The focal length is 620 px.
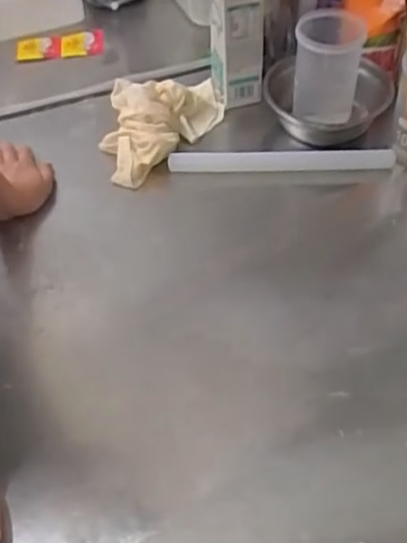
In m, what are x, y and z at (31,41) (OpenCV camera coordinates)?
(-0.303, -0.397, 1.190)

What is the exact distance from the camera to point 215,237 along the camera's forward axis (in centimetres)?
86.7

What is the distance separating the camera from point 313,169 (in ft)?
3.101

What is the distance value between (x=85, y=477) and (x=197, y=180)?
18.64 inches

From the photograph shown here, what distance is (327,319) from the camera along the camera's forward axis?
2.496ft

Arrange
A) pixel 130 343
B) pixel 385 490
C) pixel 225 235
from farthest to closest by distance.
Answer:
pixel 225 235, pixel 130 343, pixel 385 490

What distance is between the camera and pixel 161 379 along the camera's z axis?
71.0cm

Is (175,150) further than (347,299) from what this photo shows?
Yes

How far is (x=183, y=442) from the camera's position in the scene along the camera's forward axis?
657 millimetres

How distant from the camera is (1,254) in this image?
2.811ft

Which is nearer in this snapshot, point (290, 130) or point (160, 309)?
point (160, 309)

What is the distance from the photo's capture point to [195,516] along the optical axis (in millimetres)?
593

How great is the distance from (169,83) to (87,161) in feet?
0.574

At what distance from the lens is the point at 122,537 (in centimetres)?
57.8

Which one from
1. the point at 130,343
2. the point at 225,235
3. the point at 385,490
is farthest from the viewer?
the point at 225,235

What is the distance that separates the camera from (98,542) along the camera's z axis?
57.5cm

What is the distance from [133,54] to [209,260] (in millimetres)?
604

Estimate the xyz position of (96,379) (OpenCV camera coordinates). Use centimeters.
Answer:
(-12.5, 12.6, 70.9)

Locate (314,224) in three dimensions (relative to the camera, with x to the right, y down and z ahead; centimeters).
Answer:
(17.5, -7.0, 99.3)

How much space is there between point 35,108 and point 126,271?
14.78 inches

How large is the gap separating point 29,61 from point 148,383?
0.727 meters

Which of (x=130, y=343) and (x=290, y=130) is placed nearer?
(x=130, y=343)

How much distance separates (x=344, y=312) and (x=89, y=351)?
317 millimetres
